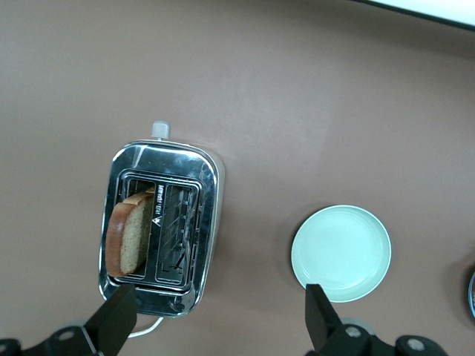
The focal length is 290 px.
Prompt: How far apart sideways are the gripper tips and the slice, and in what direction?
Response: 132 mm left.

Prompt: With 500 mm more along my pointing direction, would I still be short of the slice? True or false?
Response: False.

